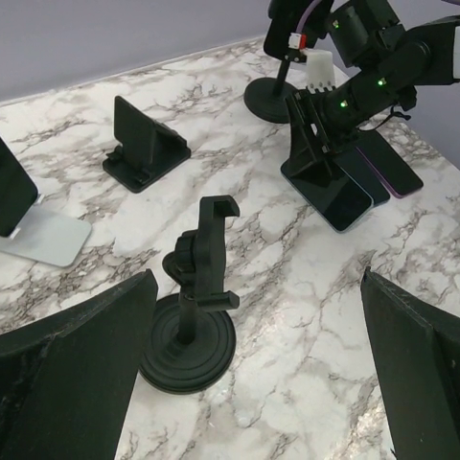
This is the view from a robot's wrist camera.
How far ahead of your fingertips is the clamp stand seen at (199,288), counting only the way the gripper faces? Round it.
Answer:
2 inches
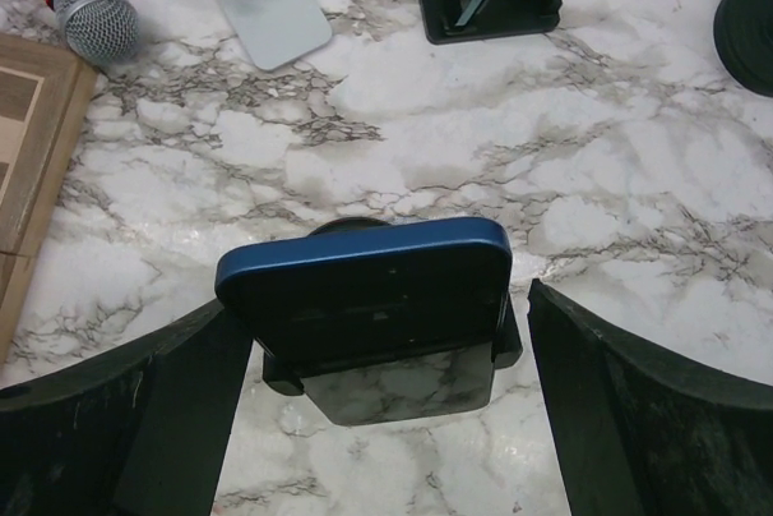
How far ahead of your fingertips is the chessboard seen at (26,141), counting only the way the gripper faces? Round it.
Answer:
7 inches
